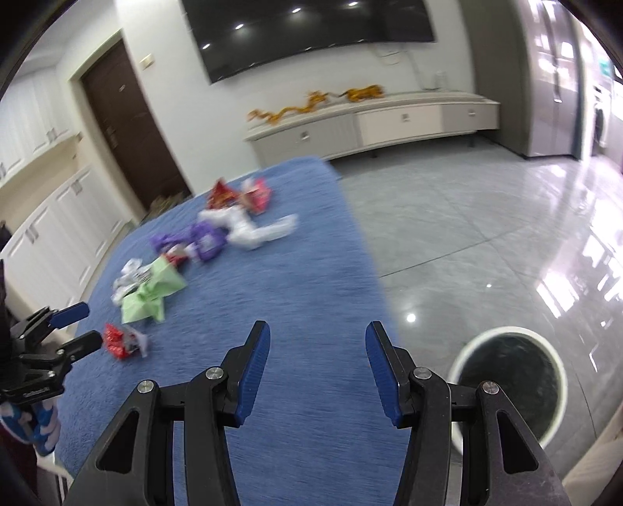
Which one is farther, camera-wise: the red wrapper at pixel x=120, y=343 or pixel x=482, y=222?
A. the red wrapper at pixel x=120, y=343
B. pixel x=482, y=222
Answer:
B. pixel x=482, y=222
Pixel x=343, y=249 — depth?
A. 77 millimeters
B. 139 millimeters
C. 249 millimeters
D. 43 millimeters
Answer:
C. 249 millimeters
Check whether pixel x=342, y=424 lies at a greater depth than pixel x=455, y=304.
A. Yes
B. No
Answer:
B. No
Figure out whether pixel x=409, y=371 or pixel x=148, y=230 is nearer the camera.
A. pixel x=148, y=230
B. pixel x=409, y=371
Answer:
B. pixel x=409, y=371
